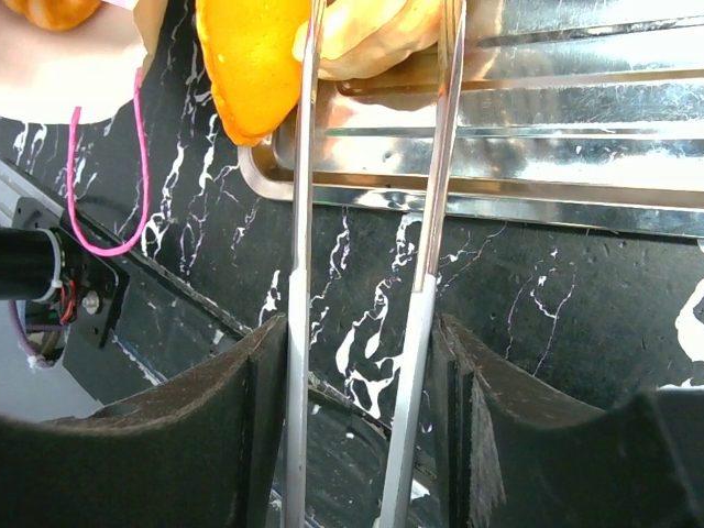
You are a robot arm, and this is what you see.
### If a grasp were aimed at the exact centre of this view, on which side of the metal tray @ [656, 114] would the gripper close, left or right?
left

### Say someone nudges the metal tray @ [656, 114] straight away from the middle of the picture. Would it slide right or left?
right

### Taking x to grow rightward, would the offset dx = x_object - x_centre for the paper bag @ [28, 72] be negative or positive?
negative

